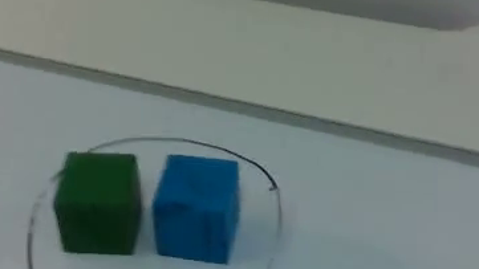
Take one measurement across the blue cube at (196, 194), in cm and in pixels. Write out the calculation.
Real size ≈ 6.8 cm
Opposite edges: (190, 259), (201, 157)
Size in pixels = √((201 − 190)² + (259 − 157)²) = 103 px
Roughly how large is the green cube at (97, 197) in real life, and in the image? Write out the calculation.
Real size ≈ 6.5 cm
Opposite edges: (97, 154), (97, 252)
Size in pixels = 252 − 154 = 98 px
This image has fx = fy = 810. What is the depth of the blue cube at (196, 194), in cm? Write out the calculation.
Distance from the camera = focal length × real size / size in pixels = 810 × 6.8 / 103 = 53.5 cm
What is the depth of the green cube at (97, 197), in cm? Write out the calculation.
Distance from the camera = focal length × real size / size in pixels = 810 × 6.5 / 98 = 53.7 cm
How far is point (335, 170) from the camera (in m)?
0.60
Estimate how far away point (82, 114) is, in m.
0.66
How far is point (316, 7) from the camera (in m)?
0.83
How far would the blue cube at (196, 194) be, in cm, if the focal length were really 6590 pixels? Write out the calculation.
Distance from the camera = focal length × real size / size in pixels = 6590 × 6.8 / 103 = 435.1 cm
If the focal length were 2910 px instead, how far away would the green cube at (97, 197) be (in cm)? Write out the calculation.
Distance from the camera = focal length × real size / size in pixels = 2910 × 6.5 / 98 = 193.0 cm
